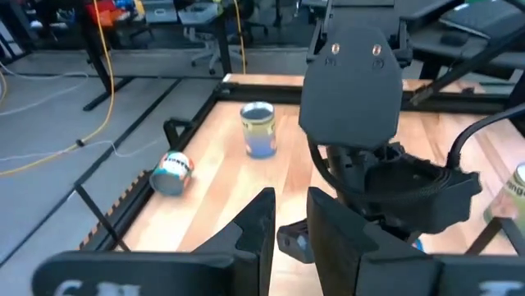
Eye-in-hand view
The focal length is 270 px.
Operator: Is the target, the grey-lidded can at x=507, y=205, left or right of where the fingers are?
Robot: Right
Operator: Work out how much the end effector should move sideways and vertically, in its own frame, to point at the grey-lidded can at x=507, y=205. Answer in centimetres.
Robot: 33 centimetres right, then 14 centimetres down
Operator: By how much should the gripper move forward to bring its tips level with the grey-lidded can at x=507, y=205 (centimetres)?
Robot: ~22 centimetres
